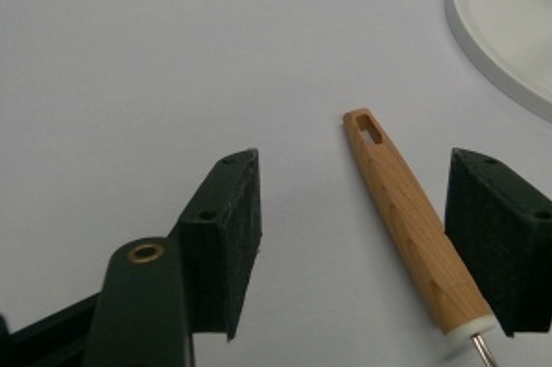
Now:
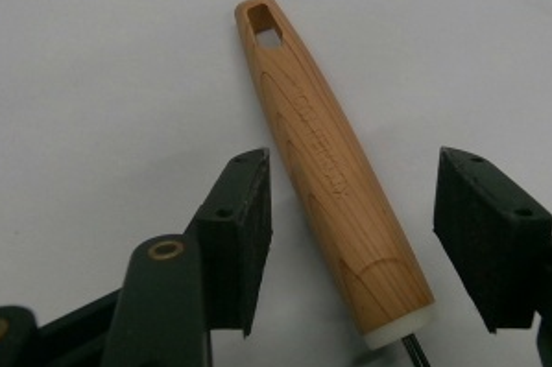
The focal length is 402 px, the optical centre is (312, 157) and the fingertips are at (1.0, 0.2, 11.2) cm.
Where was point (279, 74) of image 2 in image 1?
[382, 161]
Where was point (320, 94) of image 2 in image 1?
[410, 178]
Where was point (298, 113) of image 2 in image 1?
[398, 187]
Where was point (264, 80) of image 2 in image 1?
[371, 165]
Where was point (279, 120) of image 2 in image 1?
[383, 191]
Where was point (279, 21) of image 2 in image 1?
[378, 127]
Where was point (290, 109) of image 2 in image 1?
[392, 184]
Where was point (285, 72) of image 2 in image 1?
[386, 160]
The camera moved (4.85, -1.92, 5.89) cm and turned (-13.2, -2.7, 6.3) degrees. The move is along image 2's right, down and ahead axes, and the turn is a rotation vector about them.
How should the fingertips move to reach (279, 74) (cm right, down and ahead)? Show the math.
Same point in image 1: (382, 161)
Lens distortion: small
Corrected for the turn = (382, 161) rotated by (13.2, 2.7, -6.3) degrees = (399, 57)
Disparity in x = 399 - 279 = 120 px
Pixels from centre = 399 - 312 = 87 px
Depth = (focal length * move right - pixels from centre * move ahead) / disparity = (402 * 4.85 - 87 * 5.89) / 120 = (1949.7 - 512.43) / 120 = 1437.27 / 120 = 12.0 cm
Right of the camera = (x - centre x) * depth / focal length = (279 - 312) * 12.0 / 402 = -1.0 cm
Down from the camera = (y - centre y) * depth / focal length = (74 - 157) * 12.0 / 402 = -2.5 cm
From the fingertips = (right, down, depth) - fingertips = (-1.0, -2.5, 12.0) - (1.0, 0.2, 11.2) = (-2.0, -2.7, 0.8) cm
Would the fingertips close on that exact spot? no
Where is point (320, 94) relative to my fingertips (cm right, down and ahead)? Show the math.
Same point in image 1: (410, 178)
Lens distortion: small
Corrected for the turn = (410, 178) rotated by (13.2, 2.7, -6.3) degrees = (429, 72)
Disparity in x = 429 - 320 = 109 px
Pixels from centre = 429 - 312 = 117 px
Depth = (focal length * move right - pixels from centre * move ahead) / disparity = (402 * 4.85 - 117 * 5.89) / 109 = (1949.7 - 689.13) / 109 = 1260.57 / 109 = 11.6 cm
Right of the camera = (x - centre x) * depth / focal length = (320 - 312) * 11.6 / 402 = 0.2 cm
Down from the camera = (y - centre y) * depth / focal length = (94 - 157) * 11.6 / 402 = -1.8 cm
From the fingertips = (right, down, depth) - fingertips = (0.2, -1.8, 11.6) - (1.0, 0.2, 11.2) = (-0.8, -2.0, 0.4) cm
Would the fingertips close on that exact spot? maybe
